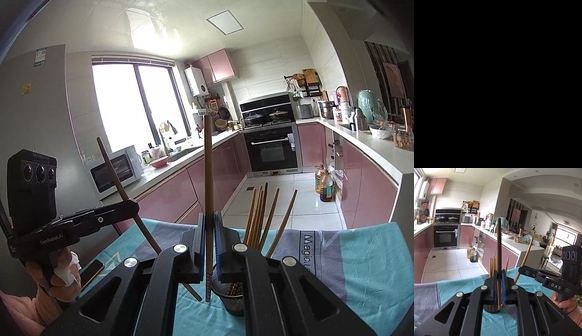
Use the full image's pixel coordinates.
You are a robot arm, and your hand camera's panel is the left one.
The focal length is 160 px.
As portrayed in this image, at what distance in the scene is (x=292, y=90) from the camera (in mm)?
2114

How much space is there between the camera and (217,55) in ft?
7.030

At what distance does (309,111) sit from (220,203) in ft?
6.135

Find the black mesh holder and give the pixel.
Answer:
(229, 297)

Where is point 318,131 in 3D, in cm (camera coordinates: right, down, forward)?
(154.5, -66.3, 176.7)

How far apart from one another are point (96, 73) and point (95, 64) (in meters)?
0.129

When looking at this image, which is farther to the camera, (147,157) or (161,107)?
(161,107)

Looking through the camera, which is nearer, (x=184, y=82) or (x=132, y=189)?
(x=132, y=189)

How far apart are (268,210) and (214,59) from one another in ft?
8.424

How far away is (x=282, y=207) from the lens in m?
1.596

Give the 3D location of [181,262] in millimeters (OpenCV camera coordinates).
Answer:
(-13, 40, 67)

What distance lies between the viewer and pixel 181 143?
216.2 centimetres

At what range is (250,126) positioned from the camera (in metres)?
2.363

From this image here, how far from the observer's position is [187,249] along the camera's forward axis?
0.237 feet

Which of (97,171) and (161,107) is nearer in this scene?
(97,171)

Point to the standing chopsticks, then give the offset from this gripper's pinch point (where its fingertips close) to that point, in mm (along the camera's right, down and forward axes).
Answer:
(258, 219), offset (72, 23, 87)

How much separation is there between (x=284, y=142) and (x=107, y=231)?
2.312 meters

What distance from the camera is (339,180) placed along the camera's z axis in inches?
43.00

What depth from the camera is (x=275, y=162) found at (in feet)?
7.540
